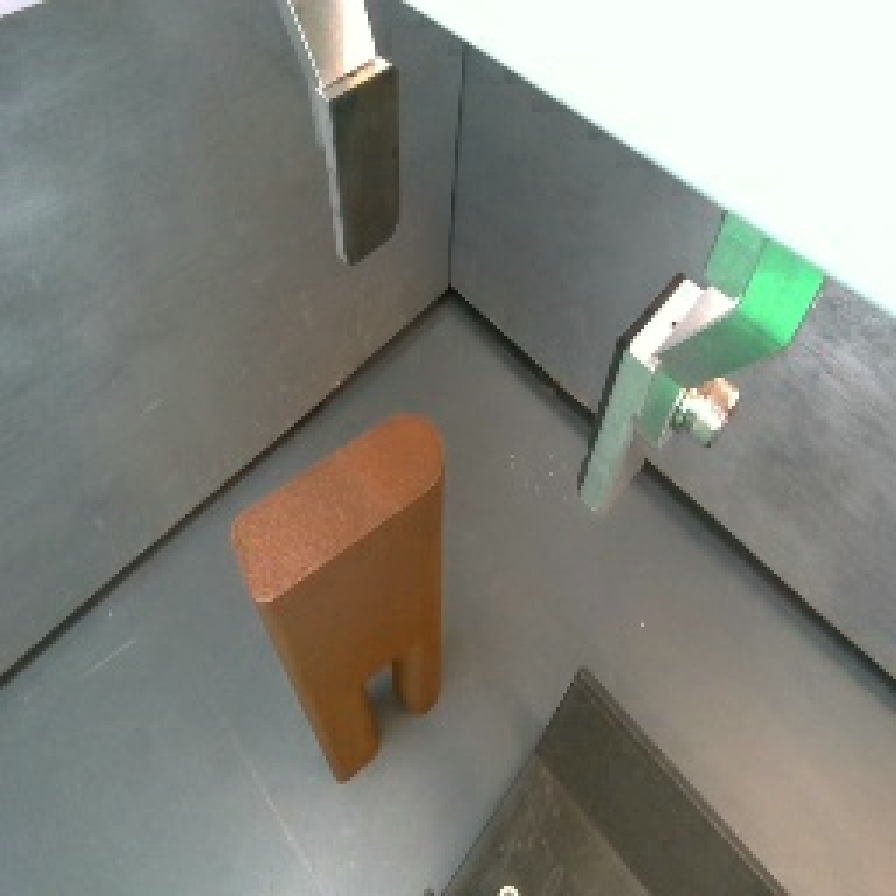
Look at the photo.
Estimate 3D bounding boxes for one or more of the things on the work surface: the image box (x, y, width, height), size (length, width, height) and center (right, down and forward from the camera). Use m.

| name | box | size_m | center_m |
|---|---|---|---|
| brown wooden block | [231, 416, 213, 364] | [0.062, 0.026, 0.148] | [-0.031, 0.058, 0.217] |

